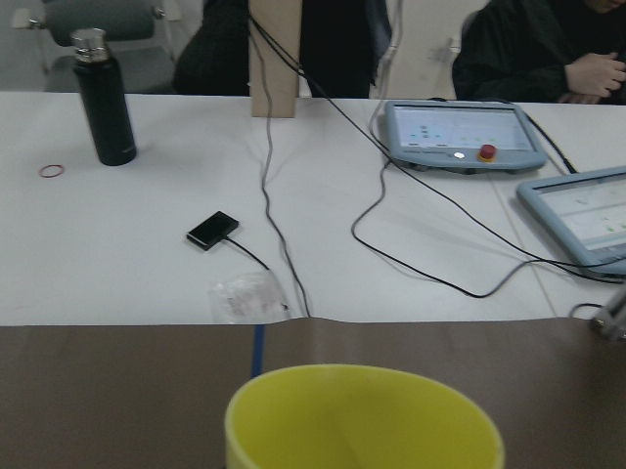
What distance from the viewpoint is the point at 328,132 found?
871 mm

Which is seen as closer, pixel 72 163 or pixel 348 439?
pixel 348 439

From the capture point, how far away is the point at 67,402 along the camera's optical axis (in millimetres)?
408

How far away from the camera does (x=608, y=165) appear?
2.750 ft

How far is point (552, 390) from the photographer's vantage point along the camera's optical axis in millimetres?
443

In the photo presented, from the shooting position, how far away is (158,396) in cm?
41.7

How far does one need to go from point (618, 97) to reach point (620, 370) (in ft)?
2.874

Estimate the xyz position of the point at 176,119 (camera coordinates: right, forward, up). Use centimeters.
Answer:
(-26.4, 87.8, 22.6)

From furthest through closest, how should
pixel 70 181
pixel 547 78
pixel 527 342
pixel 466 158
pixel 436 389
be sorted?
pixel 547 78 → pixel 466 158 → pixel 70 181 → pixel 527 342 → pixel 436 389

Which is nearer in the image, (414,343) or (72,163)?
(414,343)

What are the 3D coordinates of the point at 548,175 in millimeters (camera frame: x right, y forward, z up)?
(420, 809, 109)

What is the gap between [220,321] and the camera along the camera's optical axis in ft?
1.812

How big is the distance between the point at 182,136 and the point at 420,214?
45.6 cm

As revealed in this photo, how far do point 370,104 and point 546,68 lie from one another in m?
0.460

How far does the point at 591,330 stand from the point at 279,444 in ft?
1.559

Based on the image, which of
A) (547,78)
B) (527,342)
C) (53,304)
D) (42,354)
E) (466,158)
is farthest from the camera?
(547,78)

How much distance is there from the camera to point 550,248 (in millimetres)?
674

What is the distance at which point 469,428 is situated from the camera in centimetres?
14.0

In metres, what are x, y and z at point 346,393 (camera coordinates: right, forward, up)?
(0.012, 0.155, -0.054)

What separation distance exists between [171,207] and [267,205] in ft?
0.495

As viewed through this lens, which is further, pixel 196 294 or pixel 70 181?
pixel 70 181

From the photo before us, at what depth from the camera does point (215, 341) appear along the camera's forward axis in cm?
46.1

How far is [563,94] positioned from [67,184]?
3.515ft
